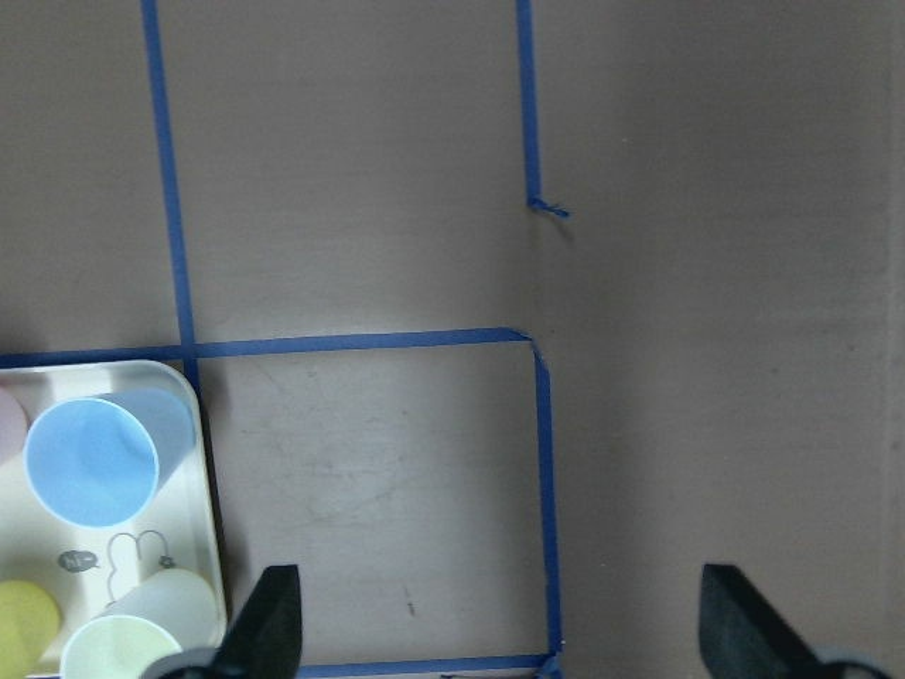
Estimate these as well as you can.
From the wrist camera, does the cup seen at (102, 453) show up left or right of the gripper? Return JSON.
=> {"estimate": "left"}
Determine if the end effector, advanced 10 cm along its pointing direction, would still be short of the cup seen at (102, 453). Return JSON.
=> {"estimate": true}
